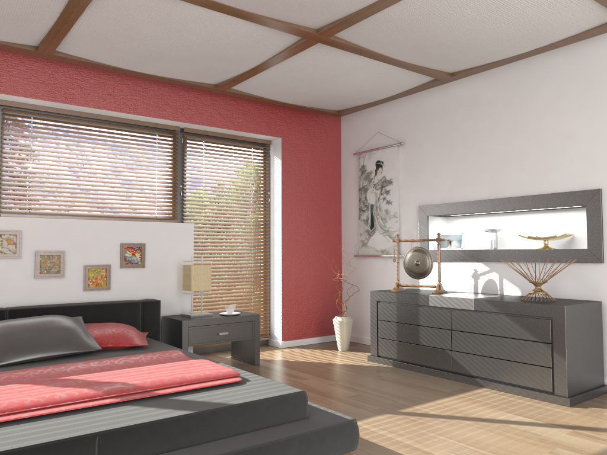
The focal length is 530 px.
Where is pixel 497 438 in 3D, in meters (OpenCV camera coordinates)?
(0.98, 1.06, 2.64)

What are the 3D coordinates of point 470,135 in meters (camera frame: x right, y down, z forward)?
(1.42, -0.78, 4.46)

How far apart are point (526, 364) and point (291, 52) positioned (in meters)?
2.65

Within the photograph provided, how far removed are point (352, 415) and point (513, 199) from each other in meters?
2.17

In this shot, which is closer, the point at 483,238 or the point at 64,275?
the point at 64,275

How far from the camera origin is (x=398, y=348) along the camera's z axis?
4.30 metres

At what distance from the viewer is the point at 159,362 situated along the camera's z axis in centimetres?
290

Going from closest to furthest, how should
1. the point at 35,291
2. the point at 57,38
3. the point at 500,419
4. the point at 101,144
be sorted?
the point at 500,419
the point at 57,38
the point at 35,291
the point at 101,144

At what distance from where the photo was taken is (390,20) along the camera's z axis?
321cm

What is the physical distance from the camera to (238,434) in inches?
85.6

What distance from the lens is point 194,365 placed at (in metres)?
2.70

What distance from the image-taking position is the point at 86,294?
13.2ft

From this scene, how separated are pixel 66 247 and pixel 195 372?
1.96m

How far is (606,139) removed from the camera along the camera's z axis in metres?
3.59

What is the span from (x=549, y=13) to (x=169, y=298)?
11.3 feet

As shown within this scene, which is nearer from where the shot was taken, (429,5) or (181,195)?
(429,5)

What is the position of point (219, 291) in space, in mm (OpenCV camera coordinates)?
(-812, 617, 5087)

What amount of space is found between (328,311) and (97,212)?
99.2 inches

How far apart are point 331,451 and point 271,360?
2.37 m

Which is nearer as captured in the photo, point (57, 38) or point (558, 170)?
point (57, 38)

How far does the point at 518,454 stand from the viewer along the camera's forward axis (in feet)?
7.98

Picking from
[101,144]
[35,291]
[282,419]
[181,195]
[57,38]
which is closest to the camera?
[282,419]

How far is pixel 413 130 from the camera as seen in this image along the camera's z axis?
16.3 feet
